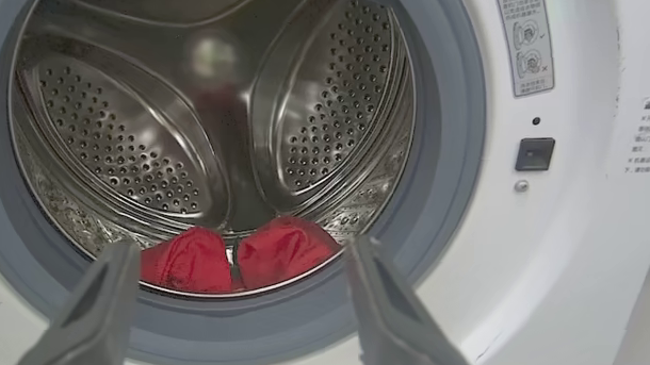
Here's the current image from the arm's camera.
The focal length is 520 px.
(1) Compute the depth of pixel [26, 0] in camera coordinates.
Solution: 27.7 cm.
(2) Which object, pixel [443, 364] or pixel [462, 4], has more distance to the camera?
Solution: Pixel [462, 4].
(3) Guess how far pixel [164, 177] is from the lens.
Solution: 74.0 cm.
